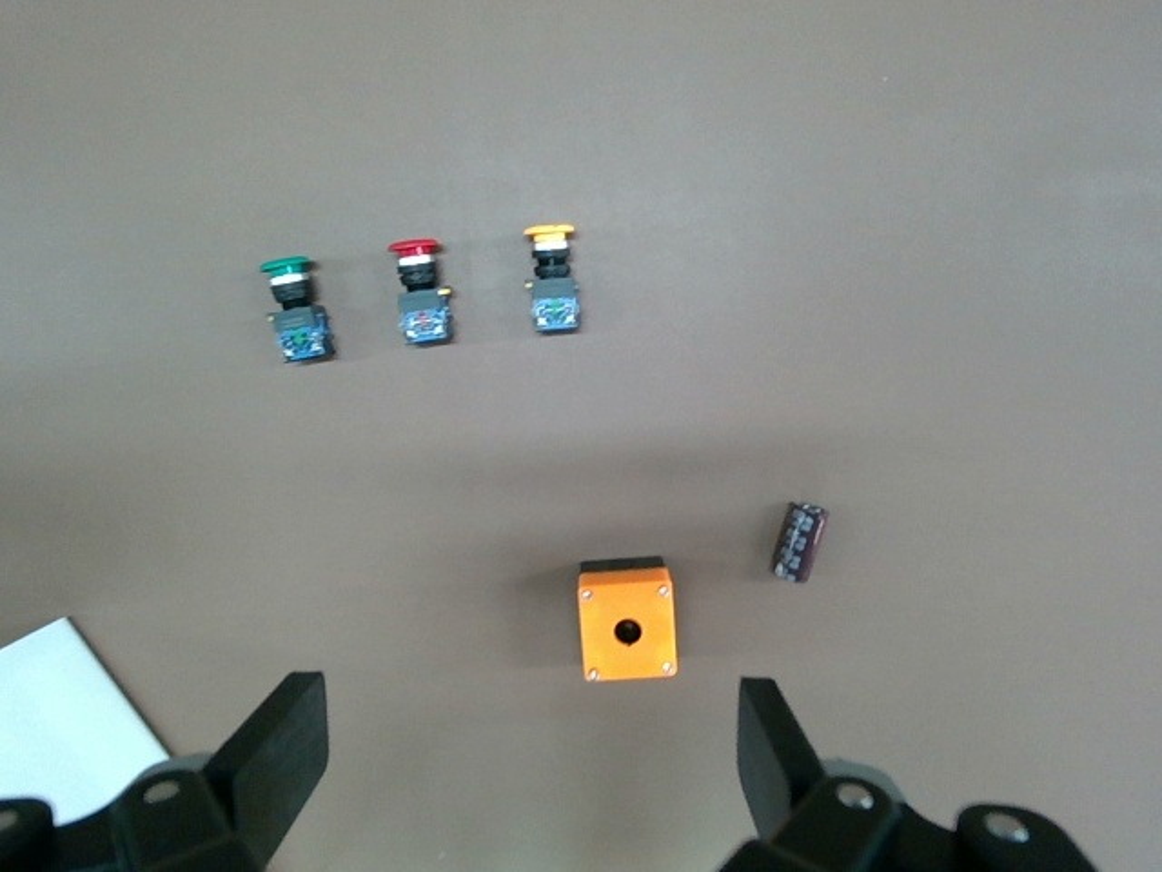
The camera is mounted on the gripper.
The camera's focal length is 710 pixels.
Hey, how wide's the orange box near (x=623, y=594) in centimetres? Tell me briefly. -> I'd estimate 7.5 cm.
